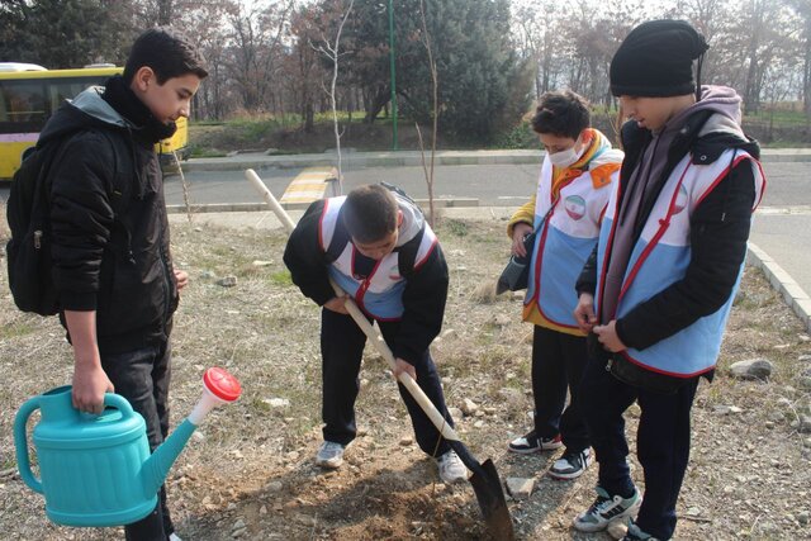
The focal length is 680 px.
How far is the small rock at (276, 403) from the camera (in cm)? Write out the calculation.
Opposite edges: (263, 402), (289, 402)
Physical size ≈ 13.1 cm
Apparent size = 289 − 263 = 26 px
Distance from the camera = focal length × physical size / apparent size = 680 × 13.1 / 26 = 342.6 cm
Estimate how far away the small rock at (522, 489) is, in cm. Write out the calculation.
Opposite edges: (505, 484), (535, 484)
Physical size ≈ 11.7 cm
Apparent size = 535 − 505 = 30 px
Distance from the camera = focal length × physical size / apparent size = 680 × 11.7 / 30 = 265.2 cm
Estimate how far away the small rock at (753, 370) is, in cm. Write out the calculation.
Opposite edges: (729, 369), (772, 369)
Physical size ≈ 22.3 cm
Apparent size = 772 − 729 = 43 px
Distance from the camera = focal length × physical size / apparent size = 680 × 22.3 / 43 = 352.7 cm
